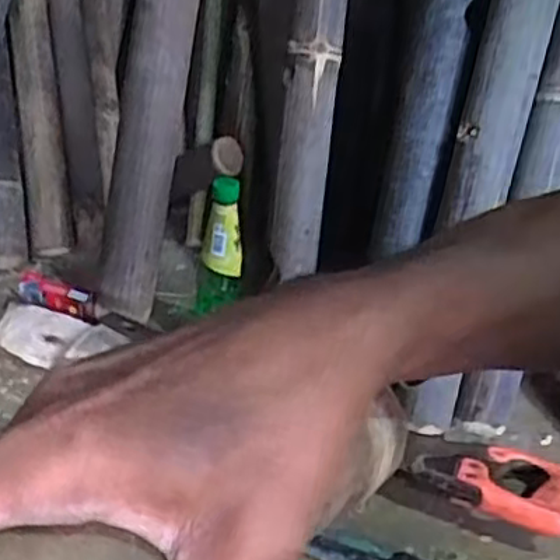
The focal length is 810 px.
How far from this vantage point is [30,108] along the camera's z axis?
1097 millimetres

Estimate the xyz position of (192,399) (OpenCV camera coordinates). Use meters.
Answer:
(-0.024, 0.033, 0.222)

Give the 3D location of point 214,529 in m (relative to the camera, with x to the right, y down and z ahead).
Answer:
(-0.018, 0.067, 0.218)

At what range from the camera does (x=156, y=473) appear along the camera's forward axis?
212 millimetres

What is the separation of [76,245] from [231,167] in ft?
0.799

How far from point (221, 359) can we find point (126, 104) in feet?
2.610

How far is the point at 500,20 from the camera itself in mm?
795

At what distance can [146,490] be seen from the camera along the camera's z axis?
213 millimetres

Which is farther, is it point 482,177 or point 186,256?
point 186,256

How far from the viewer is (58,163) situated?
1106 millimetres

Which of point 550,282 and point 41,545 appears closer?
point 41,545

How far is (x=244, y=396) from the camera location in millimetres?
226

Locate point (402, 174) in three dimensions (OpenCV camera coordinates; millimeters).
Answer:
(127, -110, 866)

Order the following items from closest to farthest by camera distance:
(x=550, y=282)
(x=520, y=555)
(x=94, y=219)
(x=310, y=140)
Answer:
(x=550, y=282), (x=520, y=555), (x=310, y=140), (x=94, y=219)

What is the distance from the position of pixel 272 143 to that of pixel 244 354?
0.827 m

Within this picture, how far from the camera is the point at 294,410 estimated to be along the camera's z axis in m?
0.228

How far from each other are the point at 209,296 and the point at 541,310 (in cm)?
68.2

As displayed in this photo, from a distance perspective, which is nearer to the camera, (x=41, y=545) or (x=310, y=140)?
(x=41, y=545)

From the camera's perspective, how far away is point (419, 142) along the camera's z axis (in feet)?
2.814

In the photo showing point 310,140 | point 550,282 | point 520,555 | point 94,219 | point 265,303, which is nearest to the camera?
point 265,303

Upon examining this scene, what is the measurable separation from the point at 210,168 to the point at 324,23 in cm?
26.4

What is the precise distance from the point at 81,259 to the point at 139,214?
0.637ft

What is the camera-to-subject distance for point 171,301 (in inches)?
41.46
